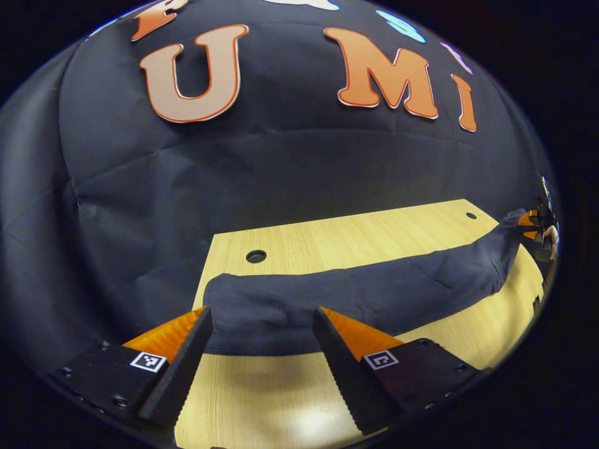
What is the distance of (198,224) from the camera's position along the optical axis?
551mm

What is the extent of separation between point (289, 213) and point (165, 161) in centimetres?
40.4

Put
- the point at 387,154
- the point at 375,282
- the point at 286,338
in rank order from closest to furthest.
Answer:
the point at 286,338, the point at 375,282, the point at 387,154

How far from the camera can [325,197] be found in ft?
1.956

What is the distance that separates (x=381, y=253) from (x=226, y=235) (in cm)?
46.6

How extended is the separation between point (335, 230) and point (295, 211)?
139 millimetres

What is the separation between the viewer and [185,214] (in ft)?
1.691

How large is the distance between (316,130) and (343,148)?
94 millimetres

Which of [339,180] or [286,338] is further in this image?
[339,180]

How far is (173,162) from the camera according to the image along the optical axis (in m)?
0.427

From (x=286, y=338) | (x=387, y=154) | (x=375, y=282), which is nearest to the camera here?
(x=286, y=338)

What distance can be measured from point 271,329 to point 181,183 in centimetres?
46.7

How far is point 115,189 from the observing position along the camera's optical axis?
1.216 ft

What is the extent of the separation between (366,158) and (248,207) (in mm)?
385

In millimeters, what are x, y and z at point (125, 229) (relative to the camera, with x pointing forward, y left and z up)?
(426, 508, -14)

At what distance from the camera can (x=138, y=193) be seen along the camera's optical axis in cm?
41.6

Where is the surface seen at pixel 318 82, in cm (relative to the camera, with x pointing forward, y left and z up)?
(35.8, -6.8, 37.7)

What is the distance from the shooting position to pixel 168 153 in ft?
1.338

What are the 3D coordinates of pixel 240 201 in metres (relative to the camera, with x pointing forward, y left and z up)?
(0.550, 0.167, 0.077)

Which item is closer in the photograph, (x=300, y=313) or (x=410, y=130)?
(x=300, y=313)

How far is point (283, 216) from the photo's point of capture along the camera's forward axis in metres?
0.616

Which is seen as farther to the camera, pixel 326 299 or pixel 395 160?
pixel 395 160

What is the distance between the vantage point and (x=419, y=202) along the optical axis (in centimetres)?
68.8
